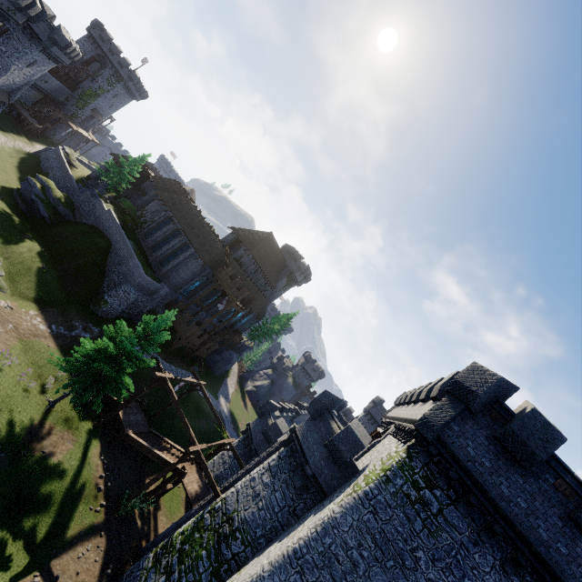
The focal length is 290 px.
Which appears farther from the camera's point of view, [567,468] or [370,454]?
[370,454]

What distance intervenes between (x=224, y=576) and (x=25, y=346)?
21.7m

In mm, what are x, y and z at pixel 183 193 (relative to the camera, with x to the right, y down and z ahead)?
(-18724, -16986, 50562)

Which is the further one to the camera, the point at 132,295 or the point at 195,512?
the point at 132,295

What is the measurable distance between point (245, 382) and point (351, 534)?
6473 centimetres

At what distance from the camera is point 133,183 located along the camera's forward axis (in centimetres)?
4988

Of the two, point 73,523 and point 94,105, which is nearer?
point 73,523

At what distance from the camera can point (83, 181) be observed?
44281 mm

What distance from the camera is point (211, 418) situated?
43.0 meters

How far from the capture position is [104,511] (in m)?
19.2

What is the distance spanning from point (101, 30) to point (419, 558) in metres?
90.1

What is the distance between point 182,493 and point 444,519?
26215mm

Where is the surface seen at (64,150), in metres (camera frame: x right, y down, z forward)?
(-38.64, -23.93, 49.56)

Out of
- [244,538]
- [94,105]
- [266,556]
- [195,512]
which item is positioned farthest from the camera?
[94,105]

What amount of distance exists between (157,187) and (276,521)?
165 ft

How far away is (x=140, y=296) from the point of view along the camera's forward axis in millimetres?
35031

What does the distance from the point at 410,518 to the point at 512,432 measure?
5069 millimetres

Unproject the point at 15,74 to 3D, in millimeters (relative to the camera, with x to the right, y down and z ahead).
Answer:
(-37872, -29859, 40062)

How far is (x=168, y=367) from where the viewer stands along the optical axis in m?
36.1

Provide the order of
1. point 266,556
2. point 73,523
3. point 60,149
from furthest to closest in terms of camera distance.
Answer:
point 60,149 → point 73,523 → point 266,556

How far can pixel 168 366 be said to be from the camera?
36.3m

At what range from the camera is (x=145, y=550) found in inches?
777

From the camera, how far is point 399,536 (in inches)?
436
